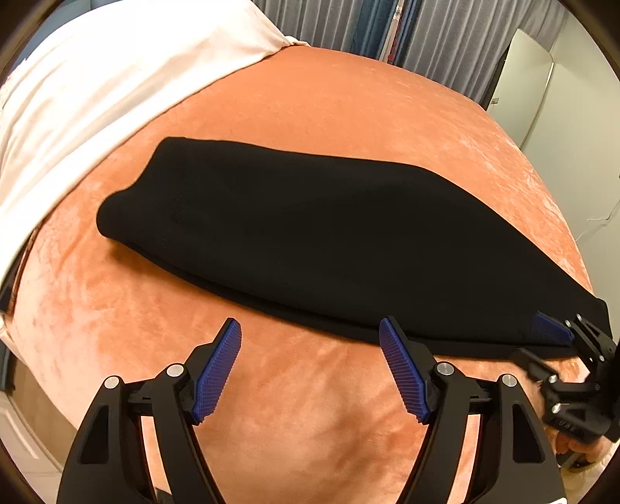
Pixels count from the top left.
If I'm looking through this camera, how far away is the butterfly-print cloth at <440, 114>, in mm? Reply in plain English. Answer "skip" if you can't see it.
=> skip
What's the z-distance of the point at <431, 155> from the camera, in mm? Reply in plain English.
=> It's 372 mm away.
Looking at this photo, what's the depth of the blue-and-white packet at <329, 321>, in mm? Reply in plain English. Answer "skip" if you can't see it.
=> skip
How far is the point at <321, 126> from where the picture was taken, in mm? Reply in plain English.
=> 364 mm.
